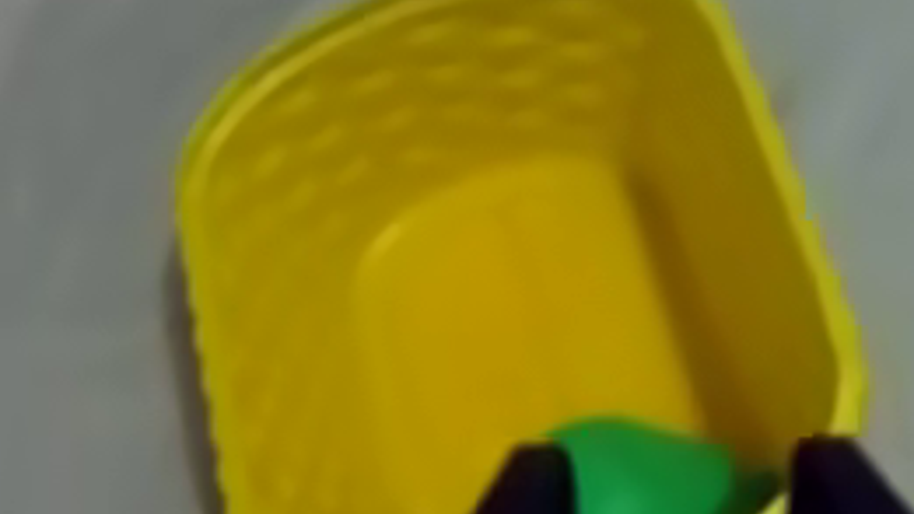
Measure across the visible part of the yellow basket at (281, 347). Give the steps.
True size ≈ 19.8 cm
Edges: (204, 401), (820, 239)
Size in pixels = √((820 − 204)² + (401 − 239)²) = 637 px
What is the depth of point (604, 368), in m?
0.513
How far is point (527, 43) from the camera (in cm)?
50.3
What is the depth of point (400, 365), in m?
0.523
